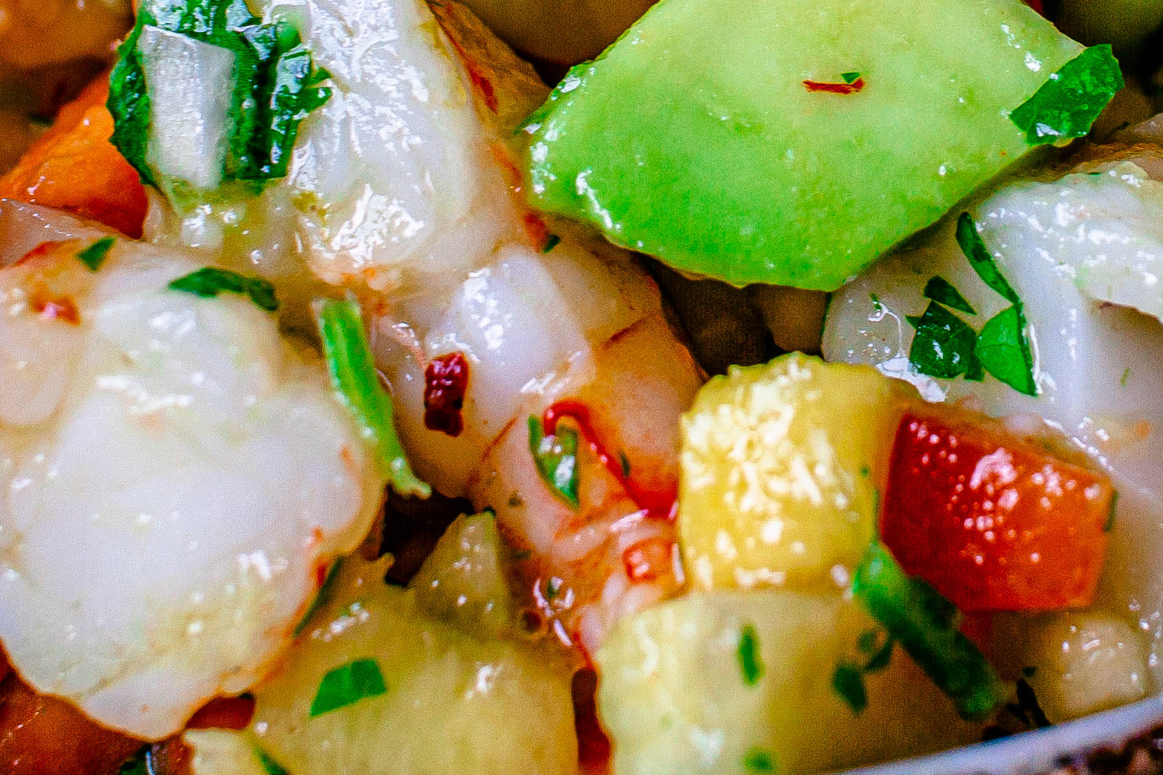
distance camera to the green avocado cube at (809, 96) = 215 millimetres
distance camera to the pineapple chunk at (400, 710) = 202 millimetres
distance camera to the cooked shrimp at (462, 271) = 214 millimetres
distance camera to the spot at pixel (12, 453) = 207 millimetres
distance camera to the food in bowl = 217 millimetres
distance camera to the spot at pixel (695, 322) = 224 millimetres
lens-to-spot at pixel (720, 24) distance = 217 millimetres
